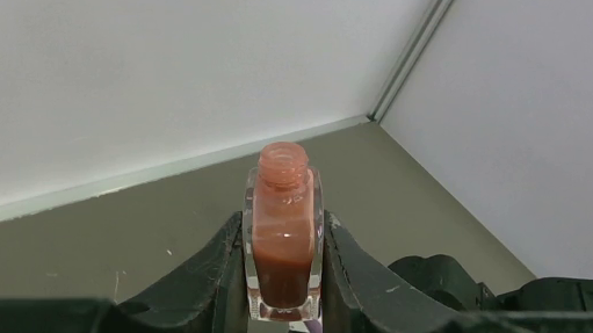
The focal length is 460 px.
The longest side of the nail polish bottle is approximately 49 mm.
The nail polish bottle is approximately 20 mm in width.
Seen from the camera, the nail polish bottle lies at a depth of 113 mm.
